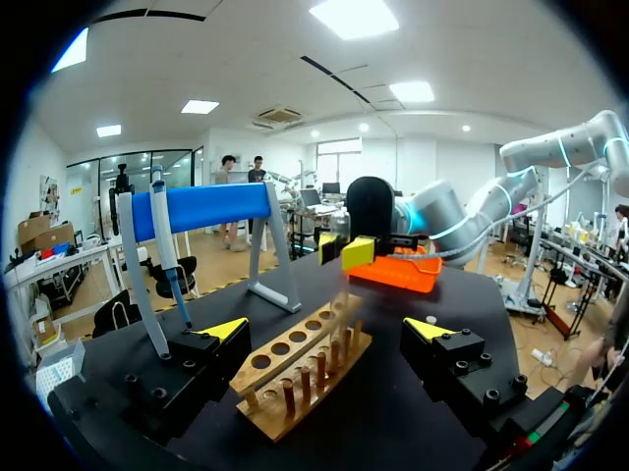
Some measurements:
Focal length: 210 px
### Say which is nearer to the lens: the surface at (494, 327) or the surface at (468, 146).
the surface at (494, 327)

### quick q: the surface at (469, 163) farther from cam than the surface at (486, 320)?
yes

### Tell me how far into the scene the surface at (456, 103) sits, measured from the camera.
233 centimeters

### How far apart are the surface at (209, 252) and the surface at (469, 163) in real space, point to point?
584 centimeters

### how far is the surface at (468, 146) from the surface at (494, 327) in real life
526 centimeters

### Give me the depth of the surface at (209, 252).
317 centimeters

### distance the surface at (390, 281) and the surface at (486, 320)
29 centimeters

